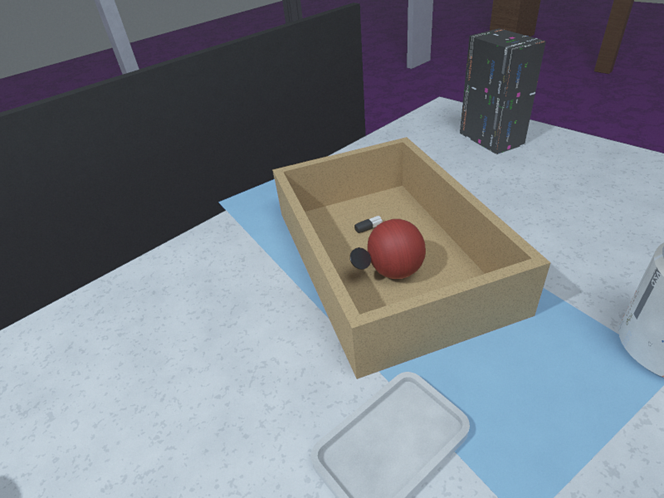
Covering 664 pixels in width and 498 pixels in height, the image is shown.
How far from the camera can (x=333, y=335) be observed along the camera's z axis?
467mm

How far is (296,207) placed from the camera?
52.4 centimetres

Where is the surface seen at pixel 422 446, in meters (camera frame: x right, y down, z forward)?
(0.075, 0.163, 0.365)

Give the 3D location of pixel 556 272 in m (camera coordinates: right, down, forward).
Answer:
(0.258, 0.027, 0.509)

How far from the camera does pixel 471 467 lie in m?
0.352

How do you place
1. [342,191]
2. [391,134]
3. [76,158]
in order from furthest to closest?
1. [391,134]
2. [76,158]
3. [342,191]

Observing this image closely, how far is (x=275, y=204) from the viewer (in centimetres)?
67.0

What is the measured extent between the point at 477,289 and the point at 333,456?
19.1 cm

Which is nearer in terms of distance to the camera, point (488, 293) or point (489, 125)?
point (488, 293)

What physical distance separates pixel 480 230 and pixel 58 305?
0.511m

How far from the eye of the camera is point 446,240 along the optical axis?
565mm

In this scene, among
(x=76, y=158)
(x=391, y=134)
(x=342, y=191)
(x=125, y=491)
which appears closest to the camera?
(x=125, y=491)

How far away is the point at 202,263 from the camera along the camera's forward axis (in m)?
0.578

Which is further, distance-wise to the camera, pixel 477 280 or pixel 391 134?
pixel 391 134

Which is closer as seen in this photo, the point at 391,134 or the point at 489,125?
the point at 489,125

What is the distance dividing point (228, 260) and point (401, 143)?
290 millimetres

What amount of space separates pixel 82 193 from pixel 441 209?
585mm

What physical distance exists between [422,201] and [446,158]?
149mm

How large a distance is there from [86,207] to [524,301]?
0.697m

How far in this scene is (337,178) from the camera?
2.058ft

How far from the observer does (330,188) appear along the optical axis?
634mm

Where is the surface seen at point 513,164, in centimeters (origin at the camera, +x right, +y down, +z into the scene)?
(28.6, -13.3, 69.7)

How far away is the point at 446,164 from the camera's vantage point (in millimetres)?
715
